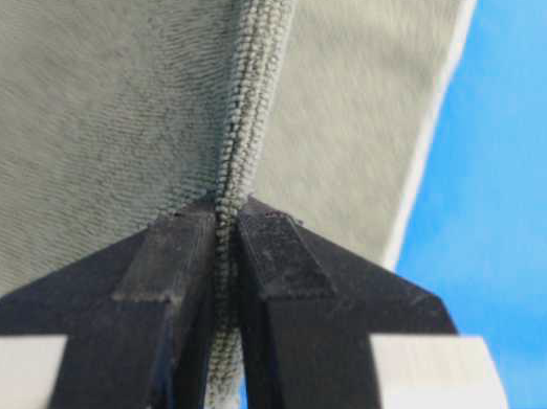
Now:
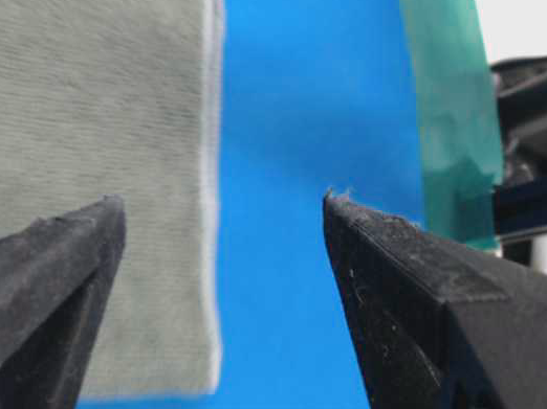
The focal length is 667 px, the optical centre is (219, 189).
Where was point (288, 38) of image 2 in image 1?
out of view
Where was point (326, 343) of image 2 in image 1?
out of view
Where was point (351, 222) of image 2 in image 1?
on the gripper
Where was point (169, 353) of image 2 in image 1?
out of view
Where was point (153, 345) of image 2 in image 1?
out of view
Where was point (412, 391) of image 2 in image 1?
on the gripper
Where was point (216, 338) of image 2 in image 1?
out of view
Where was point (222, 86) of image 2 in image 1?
out of view
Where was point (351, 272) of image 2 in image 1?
on the gripper
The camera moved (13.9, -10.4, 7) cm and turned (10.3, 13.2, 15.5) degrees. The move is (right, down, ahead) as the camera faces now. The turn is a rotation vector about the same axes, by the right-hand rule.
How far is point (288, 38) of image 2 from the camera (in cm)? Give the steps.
In image 1: out of view, so can't triangulate
Estimated depth ≈ 31.8 cm
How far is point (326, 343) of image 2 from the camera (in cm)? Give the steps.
In image 1: out of view, so can't triangulate
Estimated depth ≈ 29.5 cm
